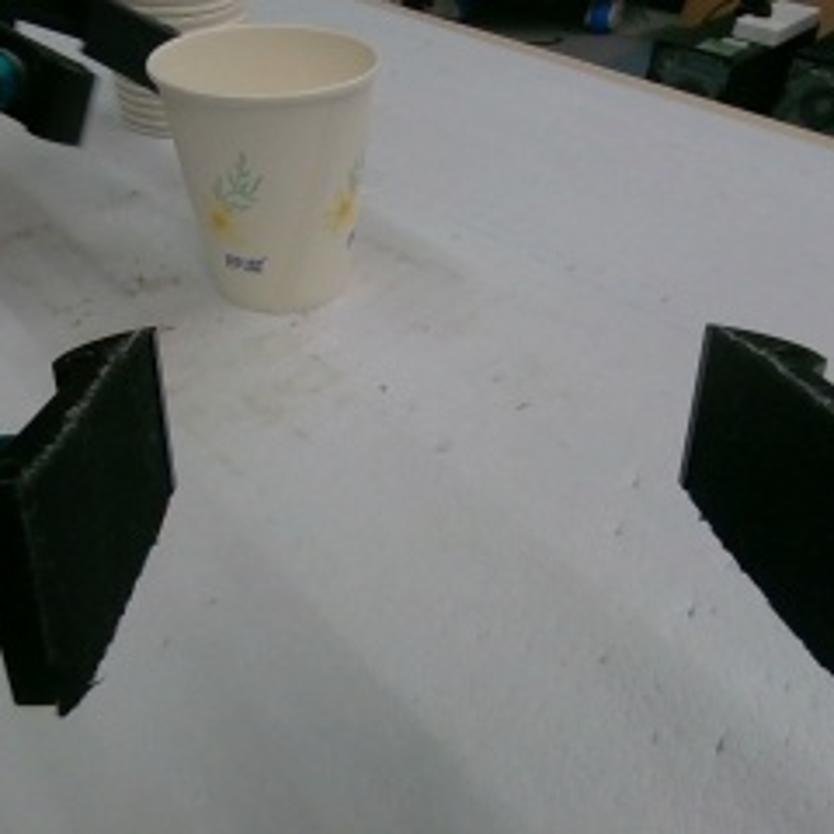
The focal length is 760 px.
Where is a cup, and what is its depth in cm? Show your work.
Pixel: (238, 133)
Edges: (177, 155), (360, 179)
Apparent size = √((360 − 177)² + (179 − 155)²) = 185 px
True size ≈ 5.9 cm
Depth = focal length × true size / apparent size = 760 × 5.9 / 185 = 24.2 cm
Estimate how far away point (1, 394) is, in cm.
23.9
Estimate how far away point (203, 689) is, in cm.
16.8
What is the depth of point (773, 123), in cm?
42.3
